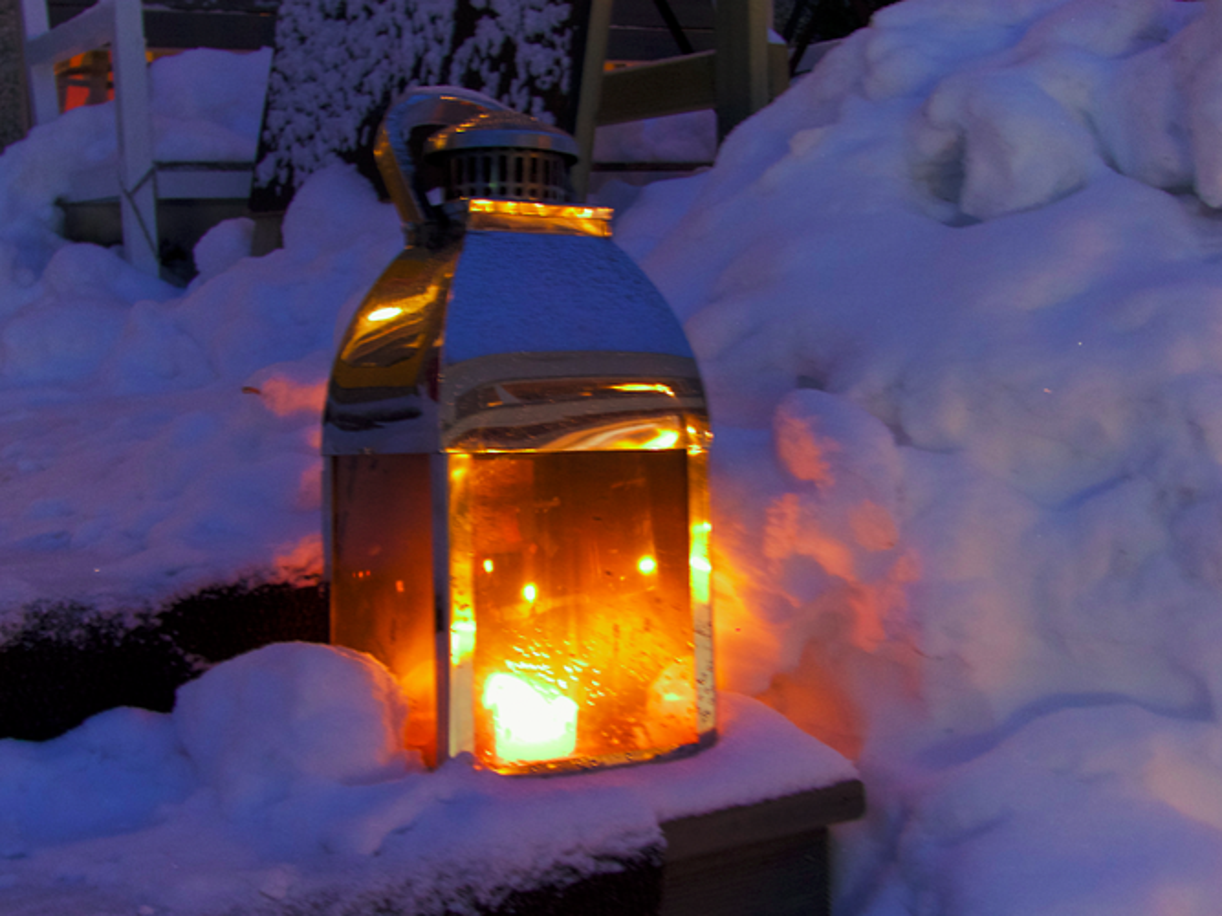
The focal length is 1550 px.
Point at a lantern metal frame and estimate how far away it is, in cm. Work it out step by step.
Pixel: (499, 387)
Endpoints: (482, 101), (510, 766)
Size in the image = √((510 − 482)² + (766 − 101)²) = 666 px
Actual size ≈ 37.9 cm
Distance from the camera = focal length × actual size ÷ size in the image = 1550 × 37.9 ÷ 666 = 88.2 cm
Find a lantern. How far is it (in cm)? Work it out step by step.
Pixel: (521, 464)
Endpoints: (460, 90), (565, 766)
Size in the image = √((565 − 460)² + (766 − 90)²) = 684 px
Actual size ≈ 39.8 cm
Distance from the camera = focal length × actual size ÷ size in the image = 1550 × 39.8 ÷ 684 = 90.2 cm
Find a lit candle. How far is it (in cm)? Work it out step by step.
Pixel: (530, 720)
Endpoints: (484, 684), (570, 753)
Size in the image = √((570 − 484)² + (753 − 684)²) = 110 px
Actual size ≈ 6.3 cm
Distance from the camera = focal length × actual size ÷ size in the image = 1550 × 6.3 ÷ 110 = 88.8 cm
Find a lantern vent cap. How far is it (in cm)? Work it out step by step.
Pixel: (504, 158)
Endpoints: (425, 151), (570, 165)
Size in the image = √((570 − 425)² + (165 − 151)²) = 146 px
Actual size ≈ 8.5 cm
Distance from the camera = focal length × actual size ÷ size in the image = 1550 × 8.5 ÷ 146 = 90.2 cm
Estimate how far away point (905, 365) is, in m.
1.05
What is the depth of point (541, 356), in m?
0.86
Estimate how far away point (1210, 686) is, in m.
0.88
